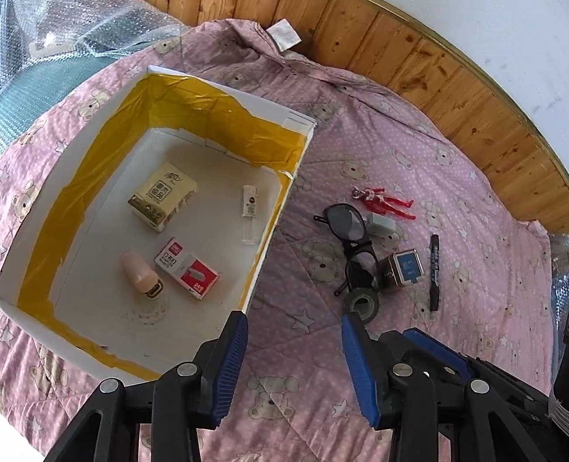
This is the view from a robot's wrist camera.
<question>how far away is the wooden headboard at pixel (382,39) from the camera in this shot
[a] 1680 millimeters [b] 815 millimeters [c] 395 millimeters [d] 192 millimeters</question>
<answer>c</answer>
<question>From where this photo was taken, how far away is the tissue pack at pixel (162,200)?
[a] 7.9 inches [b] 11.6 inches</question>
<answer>b</answer>
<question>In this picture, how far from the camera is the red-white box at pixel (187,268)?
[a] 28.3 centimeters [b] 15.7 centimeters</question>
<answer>a</answer>
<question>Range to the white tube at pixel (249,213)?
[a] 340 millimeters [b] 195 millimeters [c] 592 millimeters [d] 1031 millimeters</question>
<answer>a</answer>
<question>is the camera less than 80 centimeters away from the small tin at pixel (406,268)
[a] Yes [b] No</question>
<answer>a</answer>
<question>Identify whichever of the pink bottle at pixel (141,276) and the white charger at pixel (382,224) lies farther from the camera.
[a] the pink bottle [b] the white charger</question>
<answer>b</answer>
